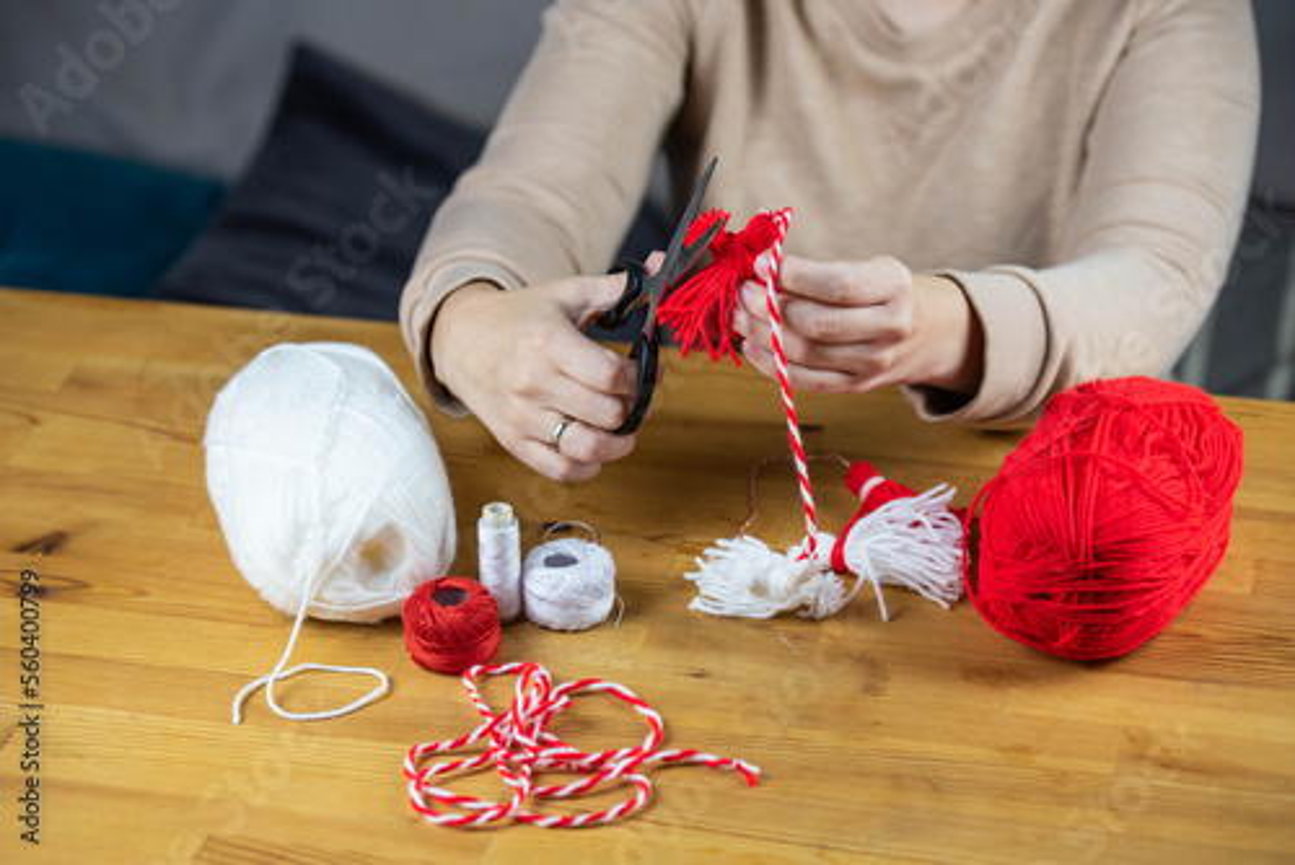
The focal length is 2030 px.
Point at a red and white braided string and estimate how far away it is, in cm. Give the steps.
Position in the image: (542, 754)
Edges: (405, 765), (754, 767)
Apparent size = √((754 − 405)² + (767 − 765)²) = 349 px
Physical size ≈ 17.0 cm
Depth = focal length × physical size / apparent size = 2030 × 17.0 / 349 = 98.9 cm
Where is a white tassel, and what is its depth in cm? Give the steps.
Position in the image: (866, 555)
Edges: (692, 599), (959, 539)
Apparent size = √((959 − 692)² + (599 − 539)²) = 274 px
Physical size ≈ 14.6 cm
Depth = focal length × physical size / apparent size = 2030 × 14.6 / 274 = 108.2 cm
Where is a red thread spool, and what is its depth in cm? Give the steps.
Position in the image: (1107, 516)
Edges: (1008, 635), (1205, 394)
Apparent size = √((1205 − 1008)² + (635 − 394)²) = 311 px
Physical size ≈ 15.6 cm
Depth = focal length × physical size / apparent size = 2030 × 15.6 / 311 = 101.8 cm
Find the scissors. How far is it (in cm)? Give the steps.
Position in the image: (653, 299)
Edges: (615, 431), (713, 159)
Apparent size = √((713 − 615)² + (431 − 159)²) = 289 px
Physical size ≈ 15.3 cm
Depth = focal length × physical size / apparent size = 2030 × 15.3 / 289 = 107.5 cm
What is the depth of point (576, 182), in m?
1.293
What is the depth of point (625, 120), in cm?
132.7
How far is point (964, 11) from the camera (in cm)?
131.8
